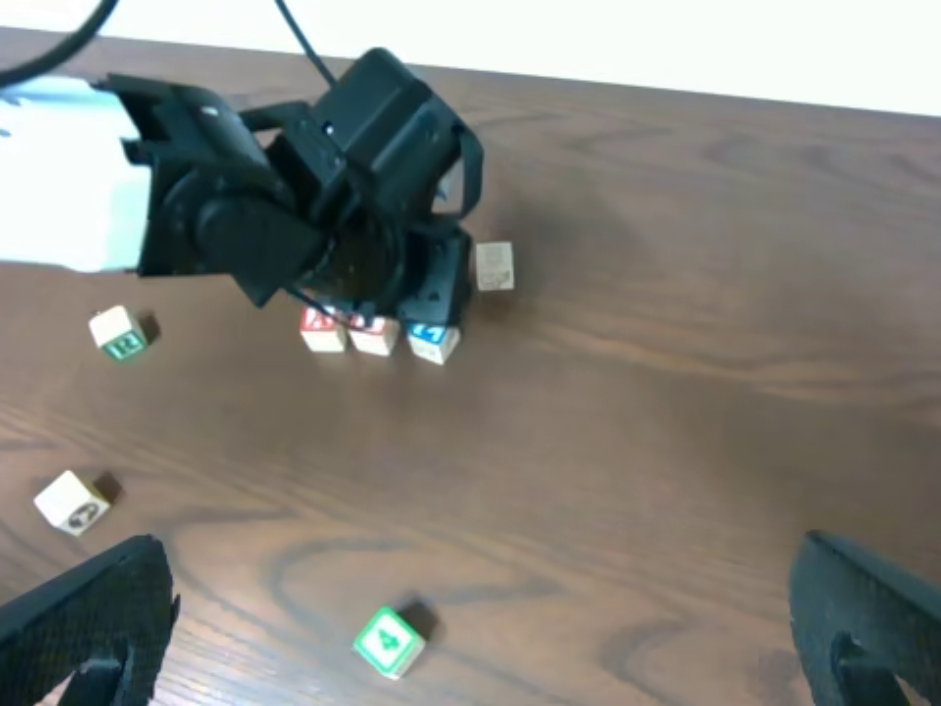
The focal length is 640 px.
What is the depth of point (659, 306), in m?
0.528
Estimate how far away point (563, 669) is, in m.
0.394
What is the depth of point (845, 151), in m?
0.599
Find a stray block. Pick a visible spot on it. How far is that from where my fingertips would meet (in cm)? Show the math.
Where the fingertips would meet: at (469, 583), depth ≈ 9.5 cm
Stray block: at (426, 344), depth ≈ 50.2 cm
Forward = object depth - fingertip depth = 50.2 - 9.5 = 40.7 cm
Right of the fingertips ≈ -3.4 cm
Down from the fingertips ≈ -4.0 cm
Total distance = √(forward² + right² + down²) = √(40.7² + (-3.4)² + (-4.0)²) = 41.0 cm
